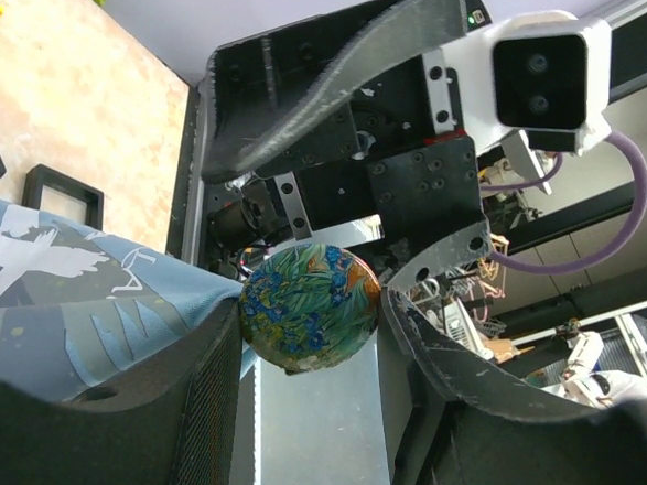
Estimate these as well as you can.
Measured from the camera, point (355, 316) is 5.5 inches away.
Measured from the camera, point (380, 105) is 8.8 inches away.
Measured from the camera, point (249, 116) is 6.3 inches away.
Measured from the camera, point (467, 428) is 2.6 inches away.
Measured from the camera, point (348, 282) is 5.5 inches away.
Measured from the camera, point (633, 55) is 34.8 inches away.
